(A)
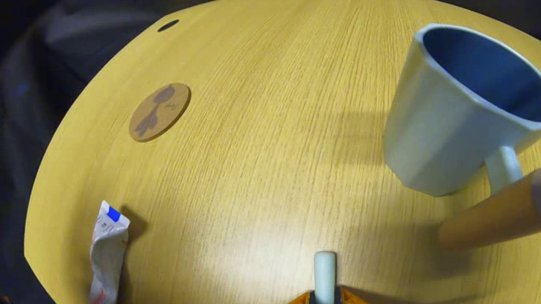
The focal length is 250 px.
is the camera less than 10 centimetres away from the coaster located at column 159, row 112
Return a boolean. False
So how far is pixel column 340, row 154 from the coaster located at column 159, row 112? 20 centimetres
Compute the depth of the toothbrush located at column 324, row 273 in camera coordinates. 12 centimetres
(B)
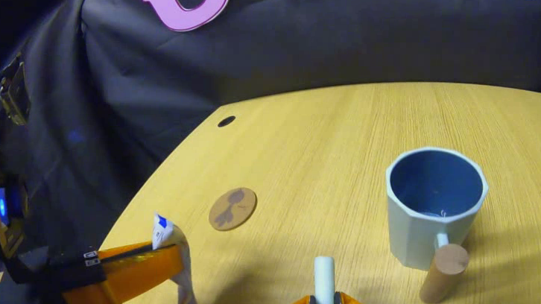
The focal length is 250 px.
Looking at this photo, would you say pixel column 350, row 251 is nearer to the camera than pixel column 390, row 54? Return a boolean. True
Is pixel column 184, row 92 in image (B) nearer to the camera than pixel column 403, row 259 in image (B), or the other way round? Pixel column 403, row 259 in image (B)
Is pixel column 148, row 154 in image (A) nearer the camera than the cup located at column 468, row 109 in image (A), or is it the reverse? The cup located at column 468, row 109 in image (A)
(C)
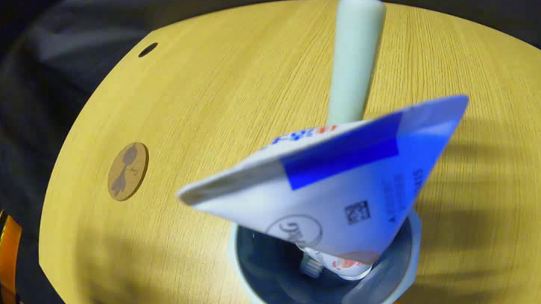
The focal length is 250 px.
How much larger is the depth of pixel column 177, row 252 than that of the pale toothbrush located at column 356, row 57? 15 centimetres
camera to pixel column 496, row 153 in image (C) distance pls 15 centimetres
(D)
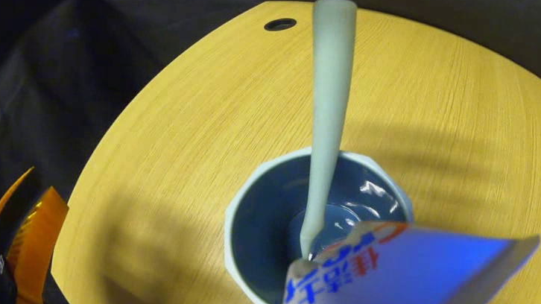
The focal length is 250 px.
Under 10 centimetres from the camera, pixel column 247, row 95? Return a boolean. False
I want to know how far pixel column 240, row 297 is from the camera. 16 centimetres
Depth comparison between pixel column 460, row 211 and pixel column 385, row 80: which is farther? Pixel column 385, row 80
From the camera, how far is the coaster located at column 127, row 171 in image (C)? 28 centimetres
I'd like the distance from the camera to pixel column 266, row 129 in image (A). 20 centimetres
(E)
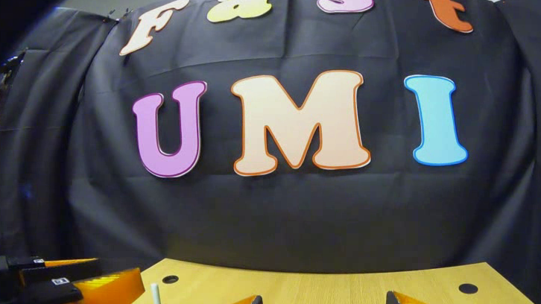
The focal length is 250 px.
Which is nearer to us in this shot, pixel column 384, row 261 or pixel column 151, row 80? Pixel column 384, row 261
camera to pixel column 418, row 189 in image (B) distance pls 19 centimetres
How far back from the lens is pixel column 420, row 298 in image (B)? 14 centimetres
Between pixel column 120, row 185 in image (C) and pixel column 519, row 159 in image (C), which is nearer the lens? Pixel column 519, row 159 in image (C)
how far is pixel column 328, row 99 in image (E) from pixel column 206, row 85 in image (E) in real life 36 centimetres
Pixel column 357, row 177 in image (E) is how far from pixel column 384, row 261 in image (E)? 29 centimetres
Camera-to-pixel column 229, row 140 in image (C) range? 25 centimetres
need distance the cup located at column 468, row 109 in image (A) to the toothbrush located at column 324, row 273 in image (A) 13 centimetres
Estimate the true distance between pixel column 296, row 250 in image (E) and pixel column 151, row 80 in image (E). 77 centimetres
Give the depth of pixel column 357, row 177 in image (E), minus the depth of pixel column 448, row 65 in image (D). 34 centimetres
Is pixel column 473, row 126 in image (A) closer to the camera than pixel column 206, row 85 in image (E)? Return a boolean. True
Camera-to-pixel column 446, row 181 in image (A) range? 11 centimetres
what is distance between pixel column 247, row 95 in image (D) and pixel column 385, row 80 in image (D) 15 centimetres
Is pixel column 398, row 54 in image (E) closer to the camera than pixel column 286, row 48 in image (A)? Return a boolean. False
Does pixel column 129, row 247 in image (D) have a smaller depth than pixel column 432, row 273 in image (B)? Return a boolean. False
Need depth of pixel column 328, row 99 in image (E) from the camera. 60 centimetres
